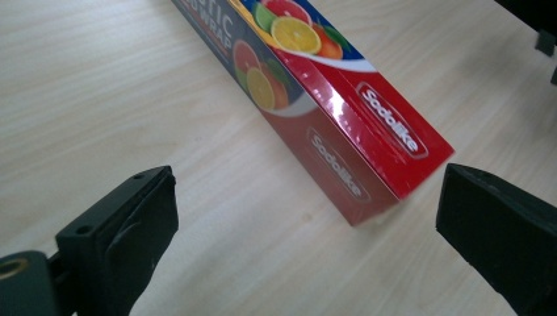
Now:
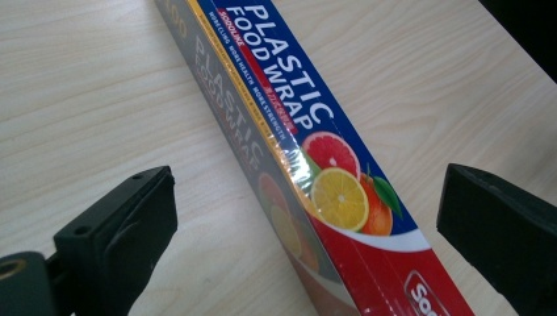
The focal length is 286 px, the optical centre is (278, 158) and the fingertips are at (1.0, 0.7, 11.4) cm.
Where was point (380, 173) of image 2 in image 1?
[329, 24]
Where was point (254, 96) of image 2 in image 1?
out of view
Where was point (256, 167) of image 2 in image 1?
[230, 44]
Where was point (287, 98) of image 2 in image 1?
out of view
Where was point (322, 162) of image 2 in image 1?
[278, 12]
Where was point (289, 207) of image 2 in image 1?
[258, 56]
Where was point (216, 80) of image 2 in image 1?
out of view
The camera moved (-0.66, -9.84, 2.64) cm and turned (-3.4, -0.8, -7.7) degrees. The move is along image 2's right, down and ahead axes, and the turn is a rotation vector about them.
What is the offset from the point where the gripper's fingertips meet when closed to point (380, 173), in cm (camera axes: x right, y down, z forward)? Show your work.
Same point in image 1: (329, 24)
Lens distortion: small
Without the rotation = (329, 24) rotated by (3.4, 0.8, 7.7) degrees = (354, 11)
Parallax in y = 11 - 173 = -162 px
Pixels from centre = 11 - 158 = -147 px
Depth = (focal length × move down - pixels from centre × move ahead) / parallax = (286 × (-9.84) - (-147) × 2.64) / (-162) = (-2814.24 - (-388.08)) / (-162) = -2426.16 / (-162) = 15.0 cm
Right of the camera = (x - centre x) × depth / focal length = (380 - 278) × 15.0 / 286 = 5.3 cm
Down from the camera = (y - centre y) × depth / focal length = (173 - 158) × 15.0 / 286 = 0.8 cm
From the fingertips = (right, down, depth) - fingertips = (5.3, 0.8, 15.0) - (1.0, 0.7, 11.4) = (4.3, 0.1, 3.6) cm
Would closing now pinch that exact spot? no
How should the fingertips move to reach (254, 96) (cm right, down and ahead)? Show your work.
Same point in image 1: out of view, so can't triangulate
Depth ≈ 14.6 cm
Right of the camera = (x - centre x) × depth / focal length = (254 - 278) × 14.6 / 286 = -1.2 cm
Down from the camera = (y - centre y) × depth / focal length = (96 - 158) × 14.6 / 286 = -3.2 cm
From the fingertips = (right, down, depth) - fingertips = (-1.2, -3.2, 14.6) - (1.0, 0.7, 11.4) = (-2.2, -3.9, 3.2) cm
Would closing now pinch that exact spot? no
